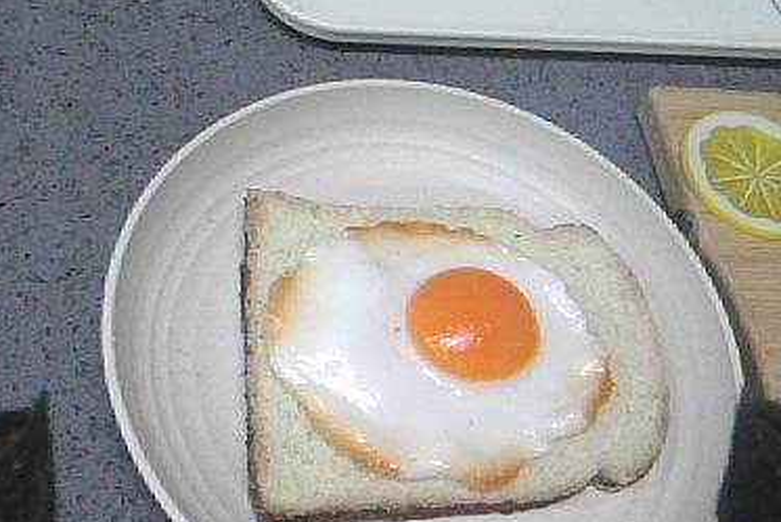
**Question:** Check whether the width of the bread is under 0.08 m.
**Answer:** No.

